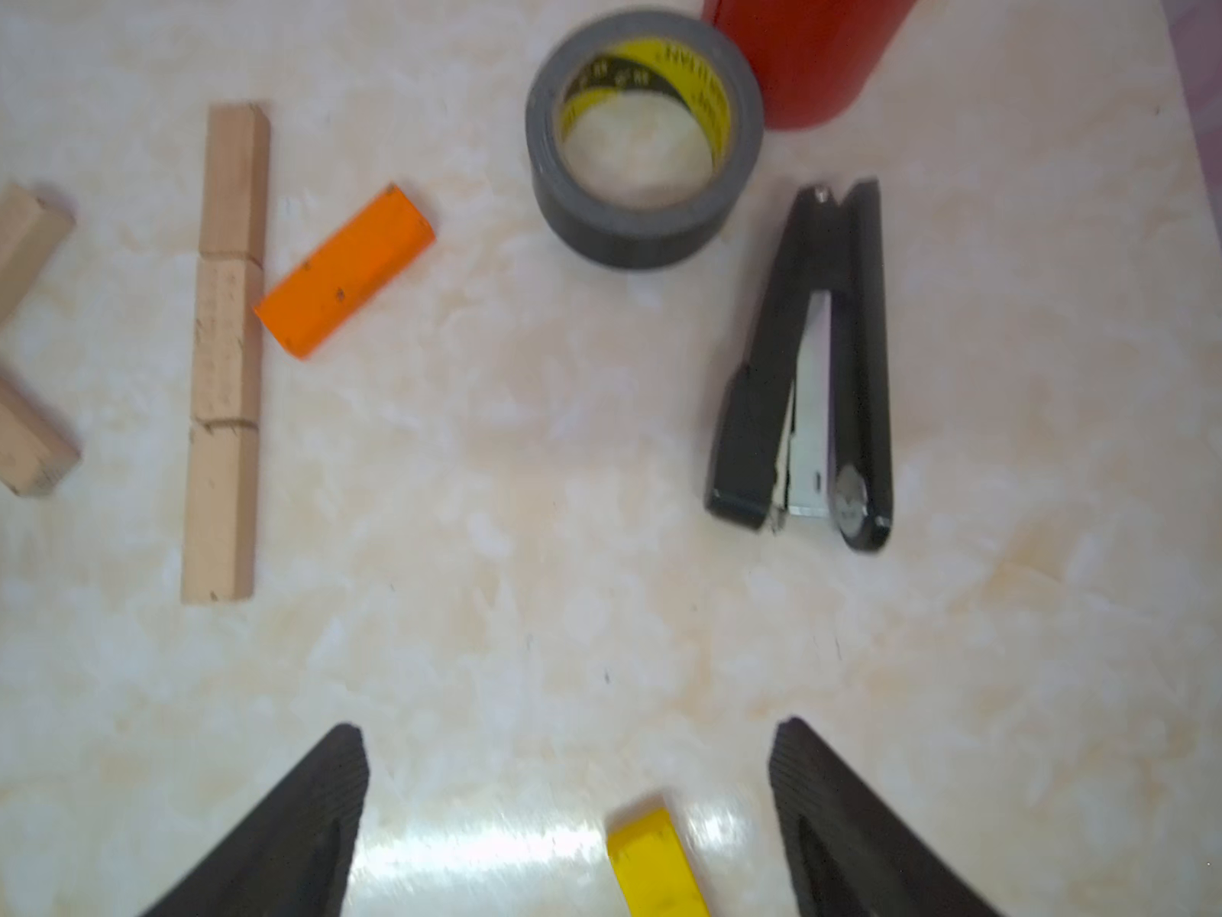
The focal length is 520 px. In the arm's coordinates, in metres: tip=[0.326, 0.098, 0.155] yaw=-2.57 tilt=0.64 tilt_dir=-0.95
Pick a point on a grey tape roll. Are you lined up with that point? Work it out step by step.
Grey tape roll: pixel (641, 134)
Going straight down, the gripper lands at: (572, 635)
Offset right in the image ≈ 0.036 m
Offset up in the image ≈ 0.232 m
Image right, in the arm's axes = (cos(yaw), sin(yaw)) = (cos(-2.57), sin(-2.57)) = (-0.841, -0.541)
Image up, in the arm's axes = (-sin(yaw), cos(yaw)) = (0.541, -0.841)
Move = offset right × image right + offset up × image up = 0.036 × (-0.841, -0.541) + 0.232 × (0.541, -0.841) = (0.095, -0.215) m
New position = tip + move = (0.326, 0.098) + (0.095, -0.215) = (0.421, -0.117) m
Length of the move = √(0.095² + (-0.215)²) = 0.235 m
Lined up (within 0.02 m)? 0.235 ≥ 0.02, so no
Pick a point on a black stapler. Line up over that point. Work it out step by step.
Black stapler: pixel (805, 373)
Going straight down, the gripper lands at: (572, 635)
Offset right in the image ≈ 0.102 m
Offset up in the image ≈ 0.107 m
Image right, in the arm's axes = (cos(yaw), sin(yaw)) = (cos(-2.57), sin(-2.57)) = (-0.841, -0.541)
Image up, in the arm's axes = (-sin(yaw), cos(yaw)) = (0.541, -0.841)
Move = offset right × image right + offset up × image up = 0.102 × (-0.841, -0.541) + 0.107 × (0.541, -0.841) = (-0.028, -0.145) m
New position = tip + move = (0.326, 0.098) + (-0.028, -0.145) = (0.298, -0.047) m
Length of the move = √((-0.028)² + (-0.145)²) = 0.148 m
Lined up before the move (within 0.02 m)? 0.148 ≥ 0.02, so no
